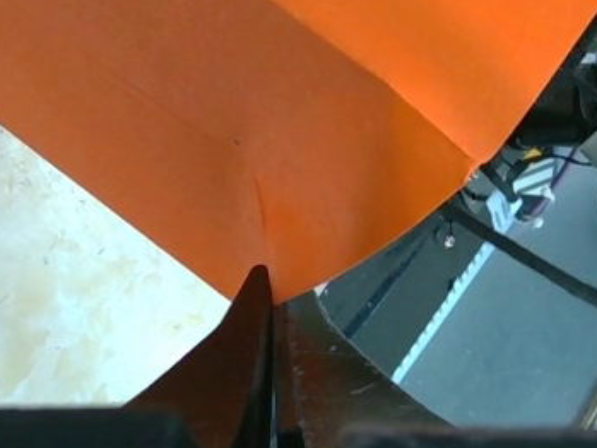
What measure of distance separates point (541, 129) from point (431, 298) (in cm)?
15.5

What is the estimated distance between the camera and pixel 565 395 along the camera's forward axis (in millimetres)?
718

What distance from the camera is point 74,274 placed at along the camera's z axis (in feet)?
1.096

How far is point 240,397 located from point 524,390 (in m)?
0.618

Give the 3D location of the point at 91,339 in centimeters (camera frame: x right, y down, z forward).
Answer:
(-9.7, 5.4, 34.4)

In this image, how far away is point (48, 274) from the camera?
1.065 ft

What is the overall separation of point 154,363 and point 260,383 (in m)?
0.293

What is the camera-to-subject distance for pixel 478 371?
59.4 centimetres

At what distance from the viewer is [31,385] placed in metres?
0.326

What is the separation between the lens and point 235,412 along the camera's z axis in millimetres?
78

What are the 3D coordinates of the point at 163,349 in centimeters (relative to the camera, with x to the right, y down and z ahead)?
(-6.9, 6.3, 37.5)

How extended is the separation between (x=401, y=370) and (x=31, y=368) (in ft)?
0.891

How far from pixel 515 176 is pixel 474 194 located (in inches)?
2.29

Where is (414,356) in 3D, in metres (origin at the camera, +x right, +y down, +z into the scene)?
(0.081, 0.093, 0.528)

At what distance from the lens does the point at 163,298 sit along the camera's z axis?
37.1 centimetres

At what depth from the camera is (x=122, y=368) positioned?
1.179 feet

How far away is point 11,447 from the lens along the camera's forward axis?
32 mm
